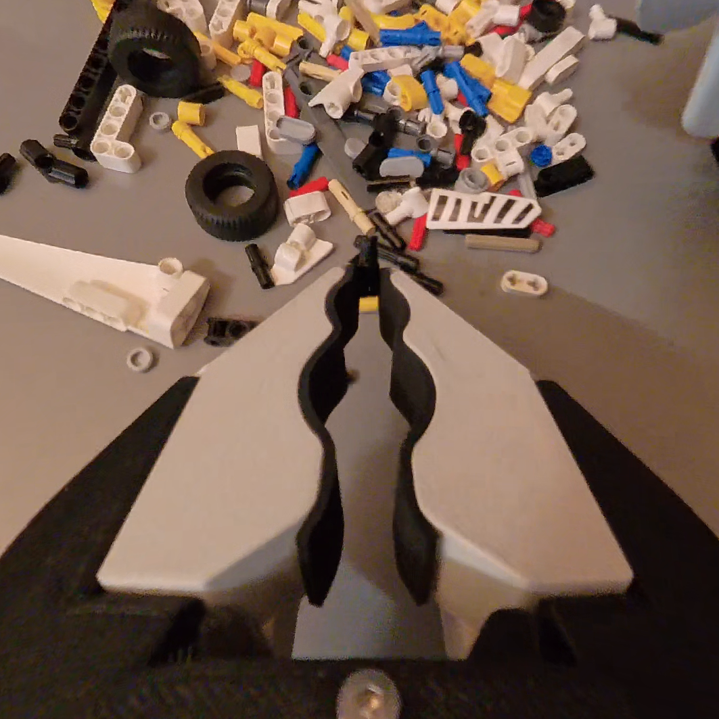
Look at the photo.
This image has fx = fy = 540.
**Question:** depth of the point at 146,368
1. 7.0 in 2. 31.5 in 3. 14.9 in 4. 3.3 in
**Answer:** 1

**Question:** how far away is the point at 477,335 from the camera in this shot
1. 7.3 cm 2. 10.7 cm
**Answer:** 2

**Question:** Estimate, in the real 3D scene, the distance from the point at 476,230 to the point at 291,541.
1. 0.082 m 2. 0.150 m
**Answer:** 2

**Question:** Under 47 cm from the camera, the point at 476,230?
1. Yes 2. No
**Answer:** 1

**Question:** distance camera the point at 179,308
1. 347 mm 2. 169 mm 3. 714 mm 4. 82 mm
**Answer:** 2

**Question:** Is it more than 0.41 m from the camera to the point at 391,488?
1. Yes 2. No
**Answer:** 2

